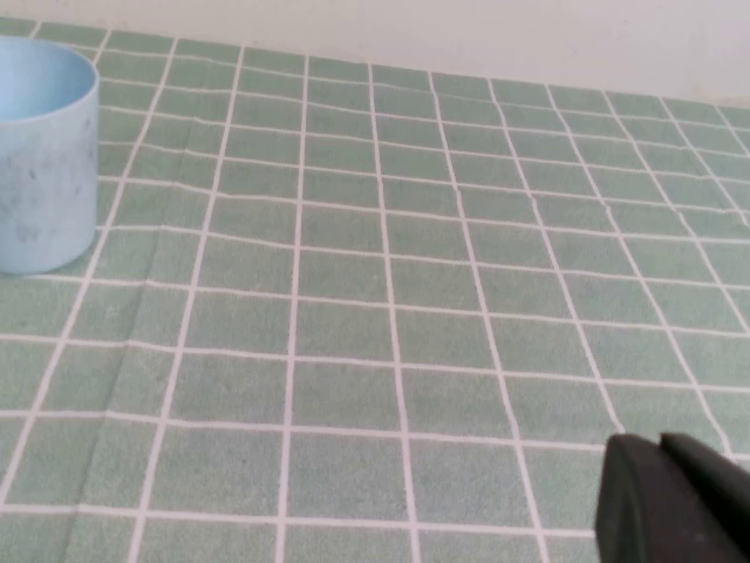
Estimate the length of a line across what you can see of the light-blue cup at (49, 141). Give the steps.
Real span ≈ 10.1 cm
Endpoints: (49, 42), (49, 270)
Span in pixels = 270 - 42 = 228 px
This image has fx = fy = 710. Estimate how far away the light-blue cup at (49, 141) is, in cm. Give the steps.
Distance from the camera = focal length × real span / span in pixels = 710 × 10.1 / 228 = 31.5 cm
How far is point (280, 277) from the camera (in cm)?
35.0
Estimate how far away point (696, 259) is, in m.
0.422
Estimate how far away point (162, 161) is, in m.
0.409
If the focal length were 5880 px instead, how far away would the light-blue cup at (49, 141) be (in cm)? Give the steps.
Distance from the camera = focal length × real span / span in pixels = 5880 × 10.1 / 228 = 260.5 cm
